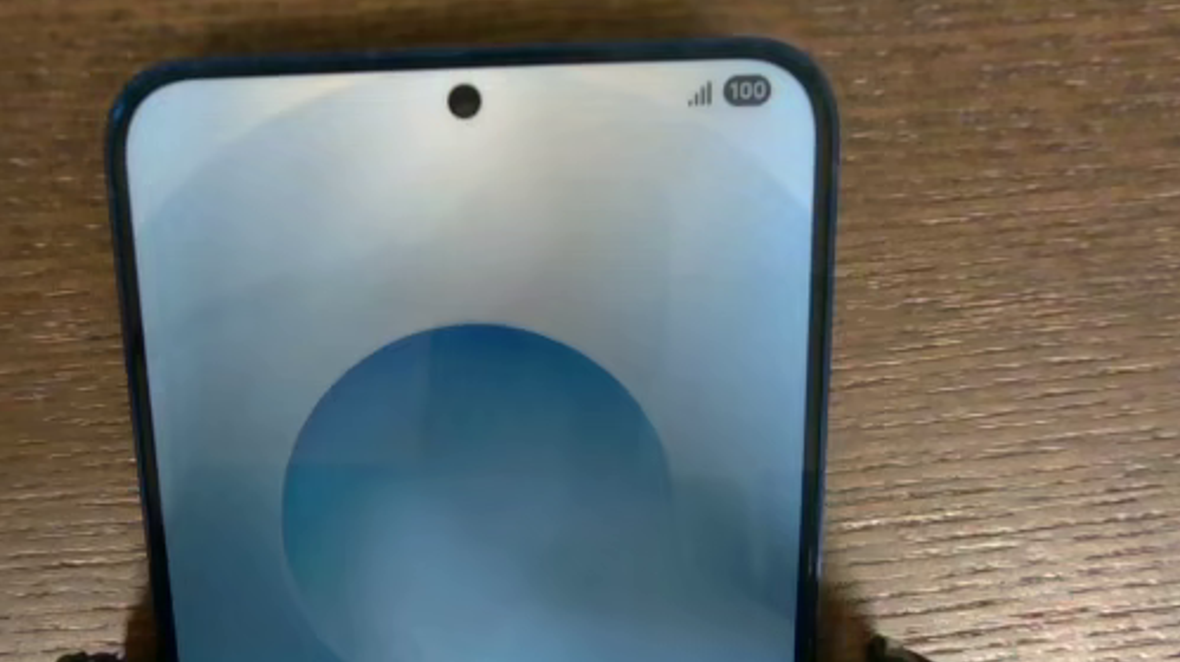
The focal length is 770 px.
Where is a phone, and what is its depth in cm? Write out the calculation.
Pixel: (476, 251)
Edge pixels: (138, 443), (821, 443)
Size in pixels = 821 − 138 = 683 px
Physical size ≈ 7.6 cm
Distance from the camera = focal length × physical size ÷ size in pixels = 770 × 7.6 ÷ 683 = 8.6 cm
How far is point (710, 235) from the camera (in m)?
0.081
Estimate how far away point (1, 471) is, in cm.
9.6
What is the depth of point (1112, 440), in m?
0.094
